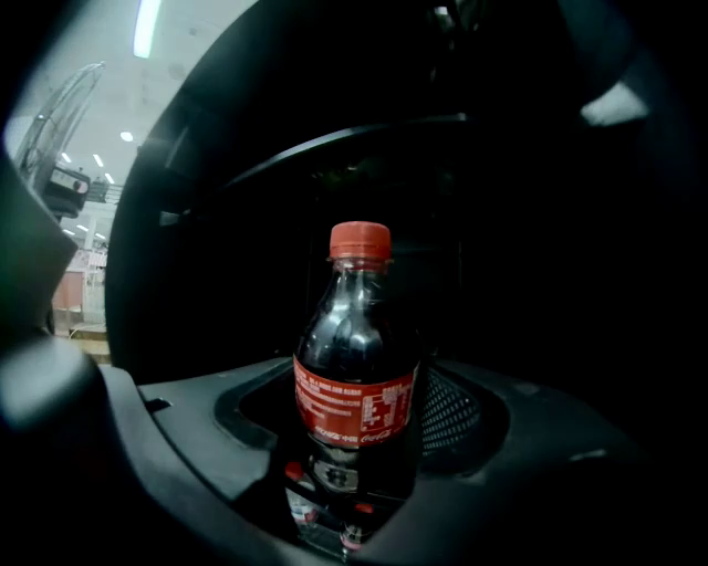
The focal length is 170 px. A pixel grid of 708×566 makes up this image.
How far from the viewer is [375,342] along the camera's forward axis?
60mm

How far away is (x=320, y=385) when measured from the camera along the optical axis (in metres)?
0.06

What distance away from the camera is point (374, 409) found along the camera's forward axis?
0.178 feet

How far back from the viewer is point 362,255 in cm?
6.9

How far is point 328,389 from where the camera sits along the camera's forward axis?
0.06 metres

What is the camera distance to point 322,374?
5.7 centimetres

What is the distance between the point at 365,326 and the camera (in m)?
0.06

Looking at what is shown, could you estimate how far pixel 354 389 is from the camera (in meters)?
0.05

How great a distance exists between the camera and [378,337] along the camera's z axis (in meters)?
0.06
